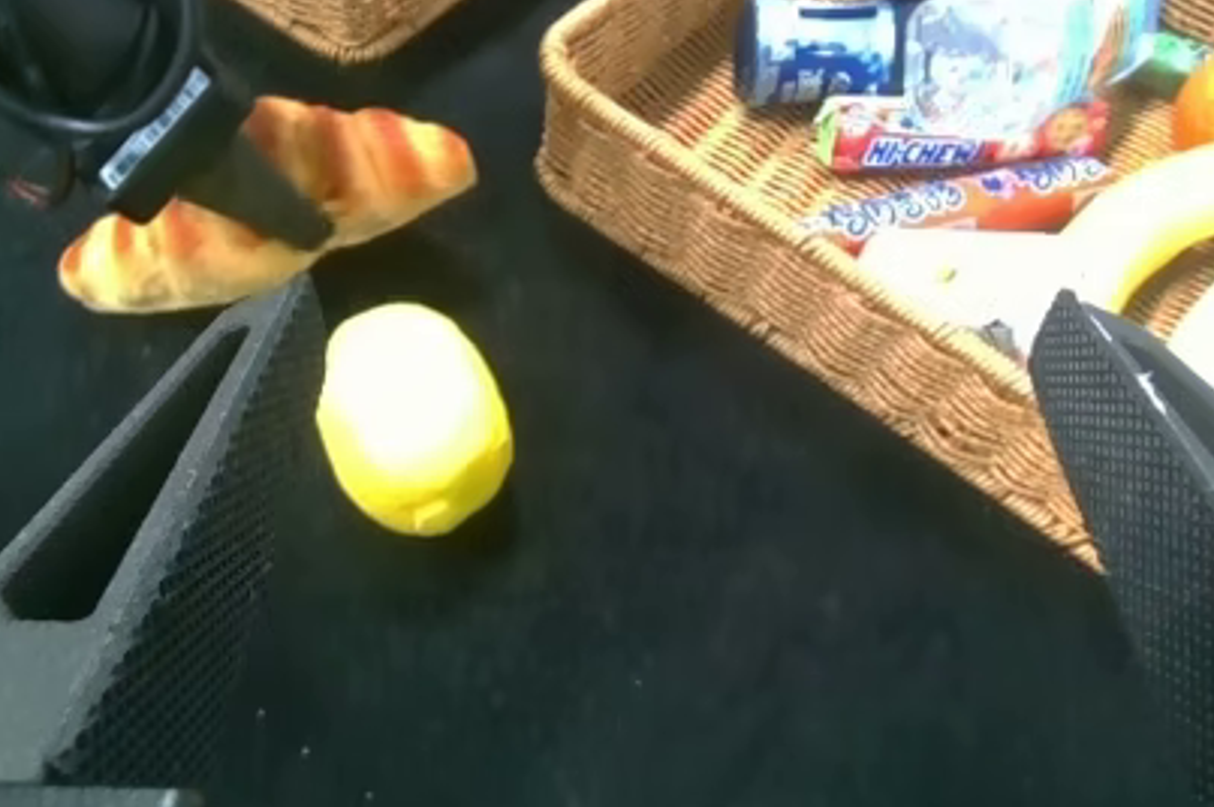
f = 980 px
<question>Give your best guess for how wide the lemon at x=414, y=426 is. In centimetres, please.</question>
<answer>Just about 6 cm.</answer>
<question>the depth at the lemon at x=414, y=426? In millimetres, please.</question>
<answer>I'd say 309 mm.</answer>
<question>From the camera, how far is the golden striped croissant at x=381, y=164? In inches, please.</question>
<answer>The camera is 14 in from the golden striped croissant at x=381, y=164.</answer>
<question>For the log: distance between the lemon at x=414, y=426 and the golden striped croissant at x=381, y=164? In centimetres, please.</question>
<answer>I'd say 10 cm.</answer>
